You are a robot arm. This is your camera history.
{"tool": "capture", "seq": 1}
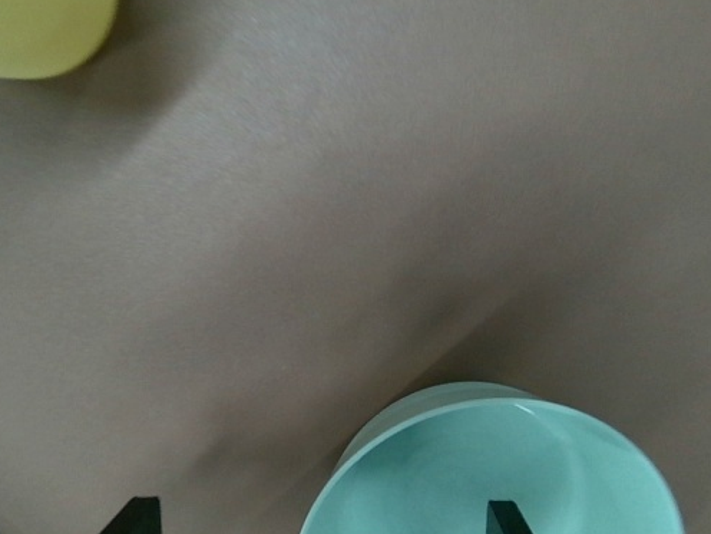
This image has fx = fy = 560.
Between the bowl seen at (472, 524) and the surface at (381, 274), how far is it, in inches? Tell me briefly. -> Estimated: 4.1 in.
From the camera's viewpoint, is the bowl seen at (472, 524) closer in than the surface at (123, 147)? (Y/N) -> N
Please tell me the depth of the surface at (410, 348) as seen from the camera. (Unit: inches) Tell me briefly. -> 7.6 in from the camera.
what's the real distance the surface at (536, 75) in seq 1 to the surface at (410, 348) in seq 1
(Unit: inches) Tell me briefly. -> Around 3.9 in, point to point.
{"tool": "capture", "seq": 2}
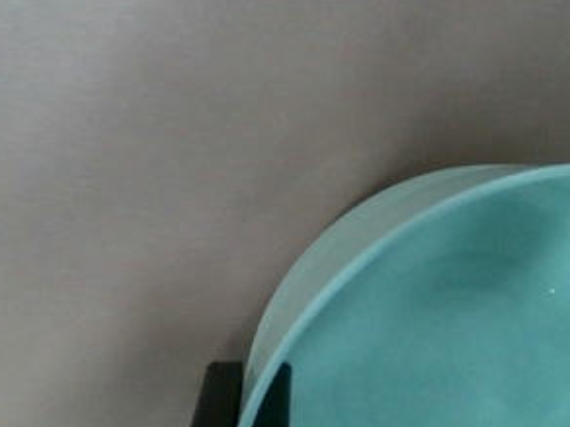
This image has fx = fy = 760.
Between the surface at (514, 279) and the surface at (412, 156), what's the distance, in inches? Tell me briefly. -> About 1.5 in.
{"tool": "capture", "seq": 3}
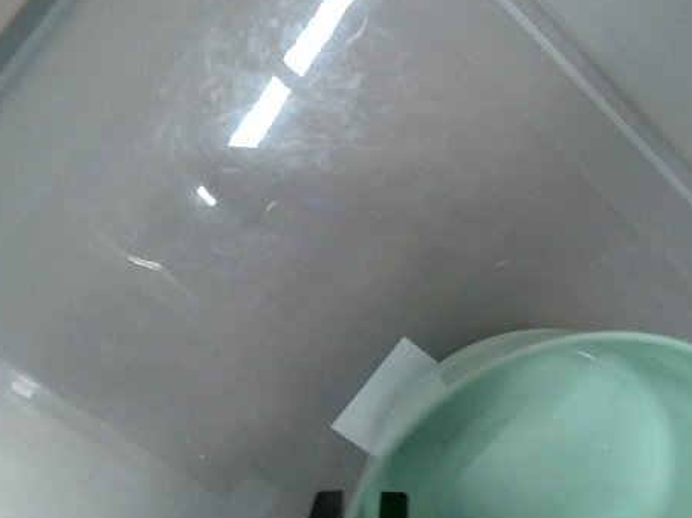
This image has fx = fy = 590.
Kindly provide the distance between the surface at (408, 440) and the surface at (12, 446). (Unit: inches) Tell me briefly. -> approx 4.4 in
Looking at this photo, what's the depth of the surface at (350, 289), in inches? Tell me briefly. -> 6.6 in.
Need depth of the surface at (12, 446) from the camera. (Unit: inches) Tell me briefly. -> Estimated at 6.7 in.
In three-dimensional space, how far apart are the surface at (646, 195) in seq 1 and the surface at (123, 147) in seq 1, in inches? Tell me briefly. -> About 6.8 in apart.
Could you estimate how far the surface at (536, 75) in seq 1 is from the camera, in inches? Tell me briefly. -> 7.1 in, roughly.
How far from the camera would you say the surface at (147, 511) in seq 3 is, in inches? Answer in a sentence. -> It's 6.9 in away.
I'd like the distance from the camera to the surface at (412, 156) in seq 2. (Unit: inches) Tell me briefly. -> 6.9 in, roughly.
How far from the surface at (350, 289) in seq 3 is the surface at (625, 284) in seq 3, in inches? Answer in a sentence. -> I'd say 3.2 in.
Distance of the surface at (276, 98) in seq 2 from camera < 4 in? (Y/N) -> N
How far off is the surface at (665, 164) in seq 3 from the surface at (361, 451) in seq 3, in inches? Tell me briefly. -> Around 4.8 in.
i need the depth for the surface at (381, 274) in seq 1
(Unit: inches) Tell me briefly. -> Approximately 7.4 in.
